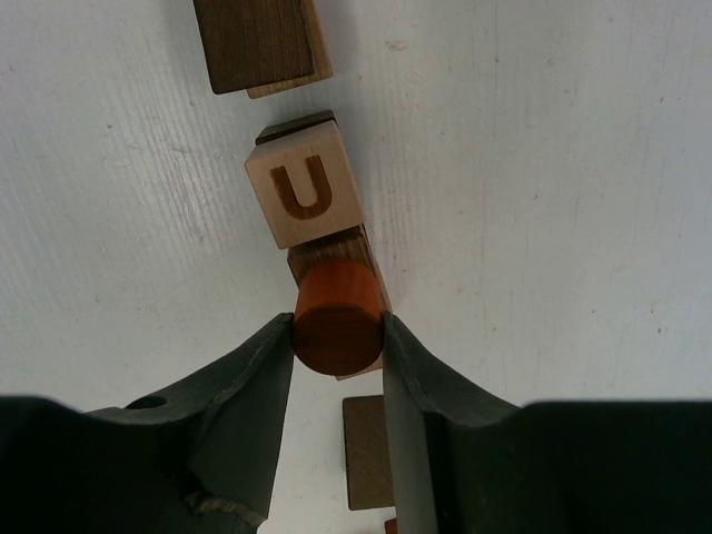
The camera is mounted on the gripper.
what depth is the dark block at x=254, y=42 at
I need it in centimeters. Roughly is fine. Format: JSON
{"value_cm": 12}
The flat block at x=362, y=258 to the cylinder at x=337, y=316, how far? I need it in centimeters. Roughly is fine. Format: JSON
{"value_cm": 3}
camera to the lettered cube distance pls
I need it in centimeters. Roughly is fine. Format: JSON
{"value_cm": 13}
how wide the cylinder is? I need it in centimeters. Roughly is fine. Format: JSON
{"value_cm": 3}
